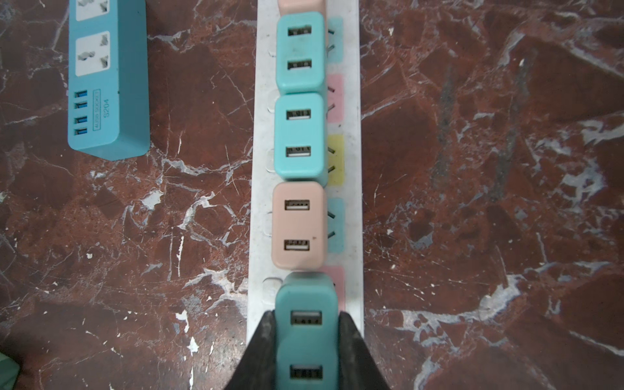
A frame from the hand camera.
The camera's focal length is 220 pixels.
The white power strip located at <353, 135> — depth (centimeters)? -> About 15.2 centimeters.
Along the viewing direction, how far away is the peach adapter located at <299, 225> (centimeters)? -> About 10.6 centimeters.
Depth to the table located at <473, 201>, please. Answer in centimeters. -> About 16.6 centimeters.
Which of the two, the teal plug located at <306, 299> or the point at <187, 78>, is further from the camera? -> The point at <187, 78>.
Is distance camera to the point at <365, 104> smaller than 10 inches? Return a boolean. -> True
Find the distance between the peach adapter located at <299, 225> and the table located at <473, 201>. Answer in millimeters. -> About 144 millimeters.
